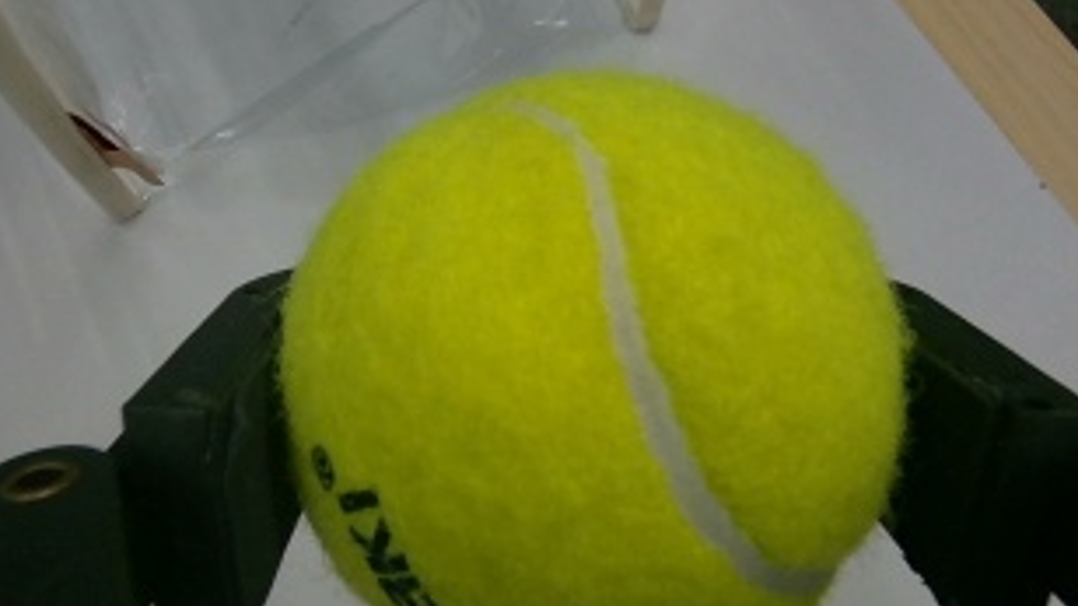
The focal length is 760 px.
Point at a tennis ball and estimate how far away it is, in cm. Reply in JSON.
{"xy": [593, 352], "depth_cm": 5.7}
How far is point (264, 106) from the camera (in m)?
0.283
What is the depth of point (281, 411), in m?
0.079
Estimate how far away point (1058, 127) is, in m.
0.355
